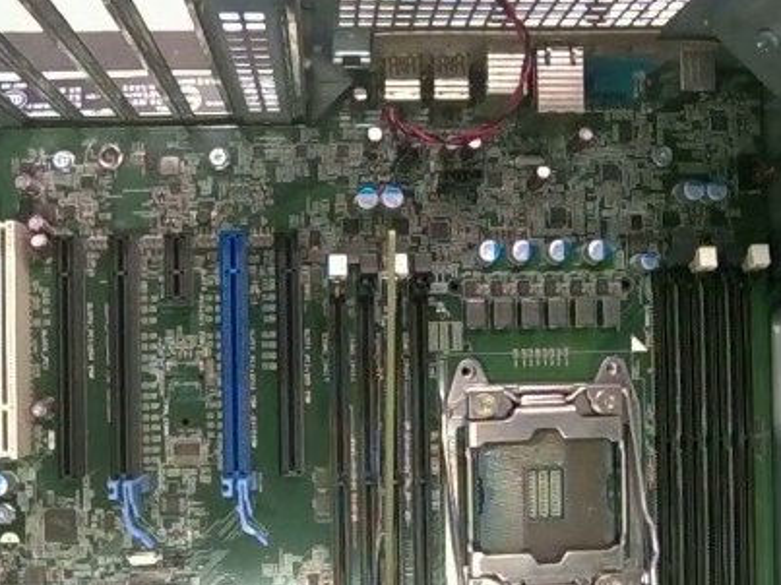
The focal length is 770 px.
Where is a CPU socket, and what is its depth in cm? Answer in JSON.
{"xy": [551, 525], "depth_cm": 28.8}
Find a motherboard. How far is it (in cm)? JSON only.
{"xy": [280, 374], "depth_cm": 28.7}
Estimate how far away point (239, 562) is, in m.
0.286
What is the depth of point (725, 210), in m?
0.296
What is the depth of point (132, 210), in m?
0.288
